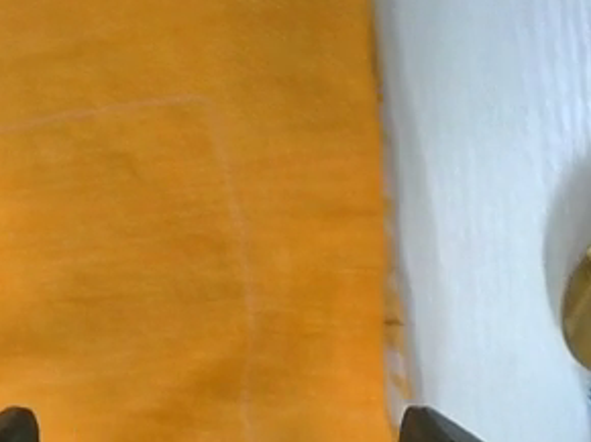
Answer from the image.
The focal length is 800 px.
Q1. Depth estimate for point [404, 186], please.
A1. 234mm

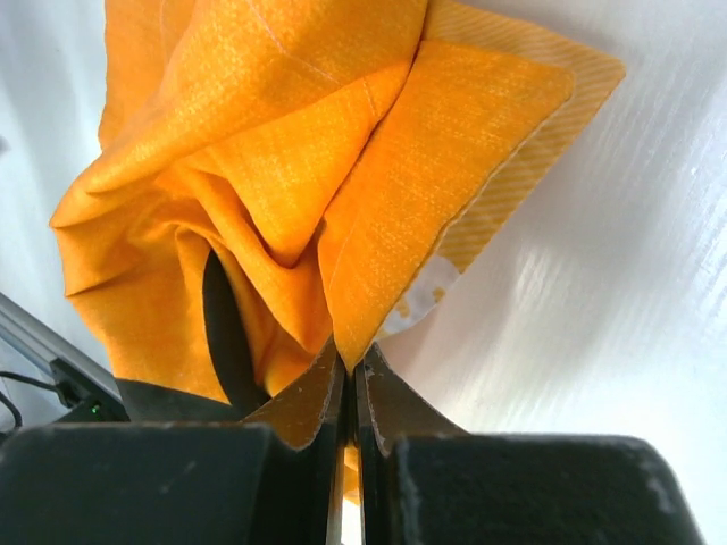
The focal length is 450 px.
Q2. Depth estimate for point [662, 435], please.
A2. 169mm

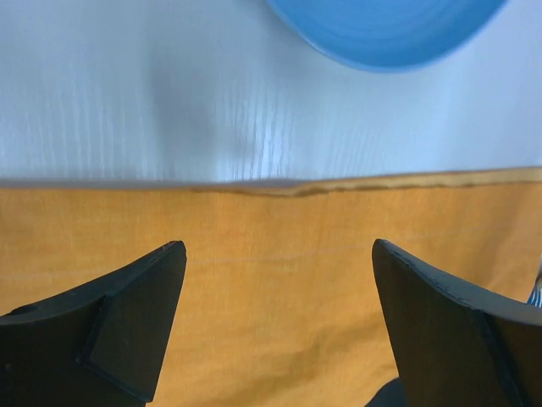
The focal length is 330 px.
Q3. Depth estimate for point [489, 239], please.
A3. 324mm

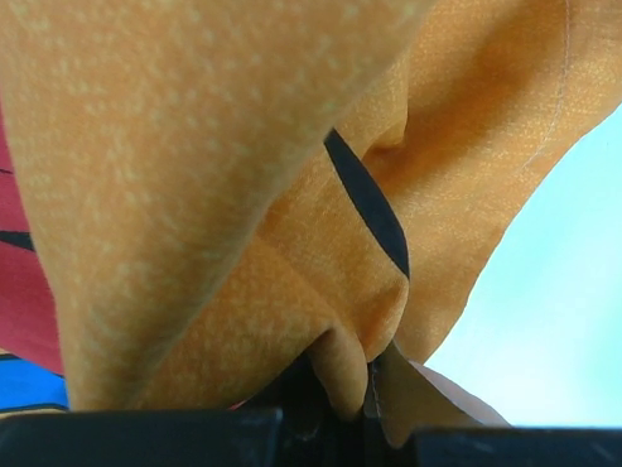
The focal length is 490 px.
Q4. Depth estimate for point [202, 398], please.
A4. 86mm

